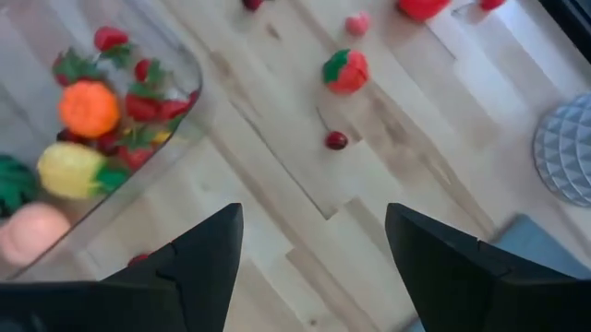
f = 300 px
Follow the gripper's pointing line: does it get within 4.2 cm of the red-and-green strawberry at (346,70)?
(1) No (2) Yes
1
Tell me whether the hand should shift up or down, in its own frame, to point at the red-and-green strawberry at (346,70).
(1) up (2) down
1
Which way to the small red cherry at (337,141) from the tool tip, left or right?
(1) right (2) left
1
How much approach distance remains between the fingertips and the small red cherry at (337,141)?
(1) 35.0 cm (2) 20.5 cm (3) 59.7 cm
2
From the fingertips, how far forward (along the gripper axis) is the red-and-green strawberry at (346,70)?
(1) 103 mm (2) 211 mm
2
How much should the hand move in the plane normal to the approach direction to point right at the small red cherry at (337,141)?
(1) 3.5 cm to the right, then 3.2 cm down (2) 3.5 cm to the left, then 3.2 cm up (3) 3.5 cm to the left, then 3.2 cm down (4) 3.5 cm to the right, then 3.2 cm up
1
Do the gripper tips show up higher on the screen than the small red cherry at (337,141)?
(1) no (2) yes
1
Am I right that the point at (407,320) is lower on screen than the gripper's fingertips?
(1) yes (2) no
1
